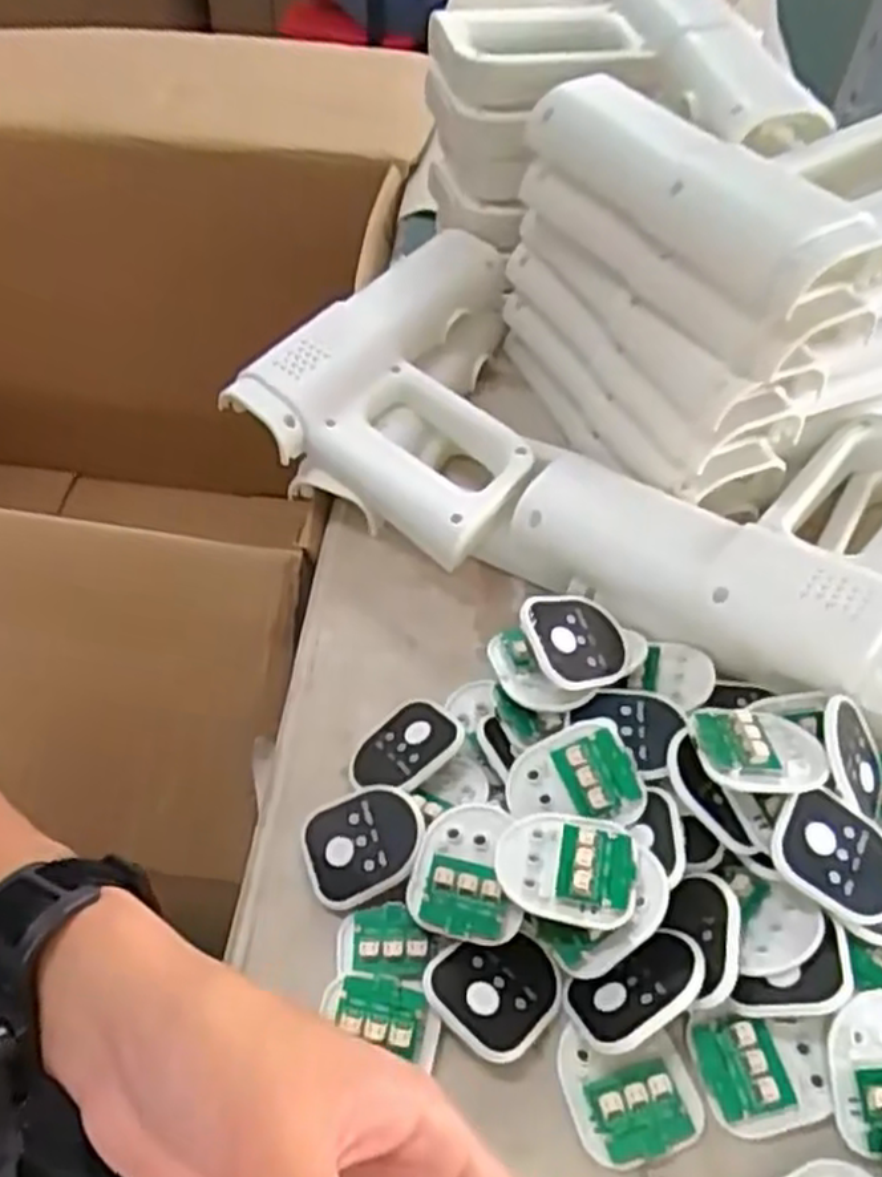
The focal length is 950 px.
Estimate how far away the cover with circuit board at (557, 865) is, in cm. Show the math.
Opposite edges: (495, 871), (637, 871)
Actual size: about 6.0 cm
Size in the image = 637 - 495 = 142 px
Distance from the camera = focal length * actual size / size in the image = 950 * 6.0 / 142 = 40.1 cm
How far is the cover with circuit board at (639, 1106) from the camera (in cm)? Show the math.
Opposite edges: (655, 1036), (655, 1166)
Actual size: about 5.1 cm
Size in the image = 1166 - 1036 = 130 px
Distance from the camera = focal length * actual size / size in the image = 950 * 5.1 / 130 = 37.3 cm
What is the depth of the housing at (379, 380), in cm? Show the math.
Opposite edges: (503, 260), (297, 478)
Actual size: about 18.0 cm
Size in the image = sqrt((503 - 297)^2 + (478 - 260)^2) = 300 px
Distance from the camera = focal length * actual size / size in the image = 950 * 18.0 / 300 = 57.0 cm
